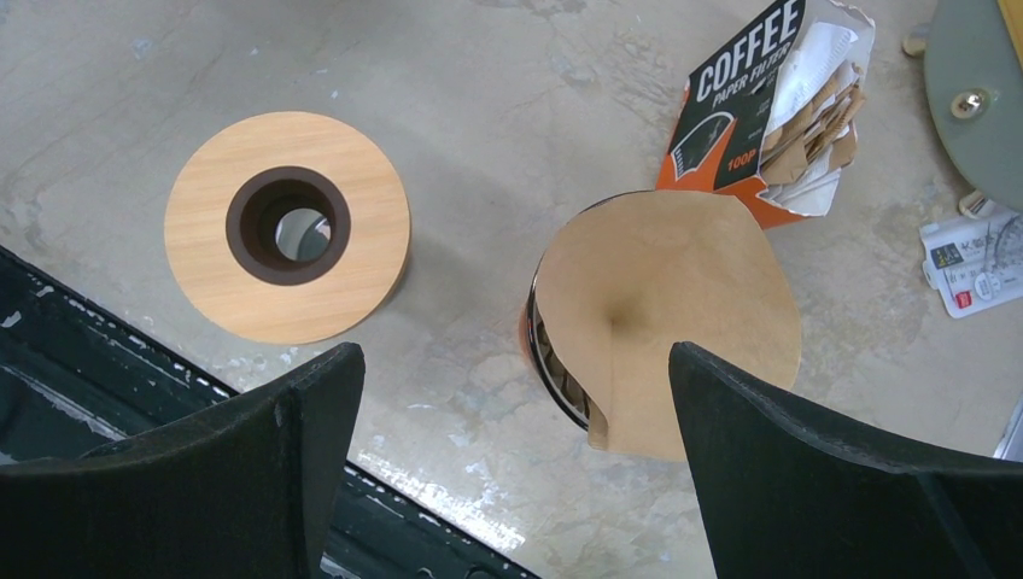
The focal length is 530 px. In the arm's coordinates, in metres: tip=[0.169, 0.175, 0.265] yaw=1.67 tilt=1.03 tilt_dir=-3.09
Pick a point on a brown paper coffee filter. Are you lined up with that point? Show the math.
Brown paper coffee filter: pixel (659, 276)
Where the gripper would land if it went straight down: (493, 360)
Error right in the image ≈ 0.075 m
Error up in the image ≈ 0.039 m
Image right, in the arm's axes = (cos(yaw), sin(yaw)) = (cos(1.67), sin(1.67)) = (-0.099, 0.995)
Image up, in the arm's axes = (-sin(yaw), cos(yaw)) = (-0.995, -0.099)
Move = error right × image right + error up × image up = 0.075 × (-0.099, 0.995) + 0.039 × (-0.995, -0.099) = (-0.046, 0.071) m
Target = tip + move = (0.169, 0.175) + (-0.046, 0.071) = (0.123, 0.246) m
Distance to move = √((-0.046)² + 0.071²) = 0.085 m
Lined up (within 0.02 m)? 0.085 ≥ 0.02, so no
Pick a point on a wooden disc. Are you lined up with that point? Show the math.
Wooden disc: pixel (288, 162)
Where the gripper would land if it went straight down: (493, 360)
Error right in the image ≈ -0.108 m
Error up in the image ≈ 0.098 m
Image right, in the arm's axes = (cos(yaw), sin(yaw)) = (cos(1.67), sin(1.67)) = (-0.099, 0.995)
Image up, in the arm's axes = (-sin(yaw), cos(yaw)) = (-0.995, -0.099)
Move = error right × image right + error up × image up = -0.108 × (-0.099, 0.995) + 0.098 × (-0.995, -0.099) = (-0.087, -0.117) m
Target = tip + move = (0.169, 0.175) + (-0.087, -0.117) = (0.082, 0.058) m
Distance to move = √((-0.087)² + (-0.117)²) = 0.146 m
Lined up (within 0.02 m)? 0.146 ≥ 0.02, so no
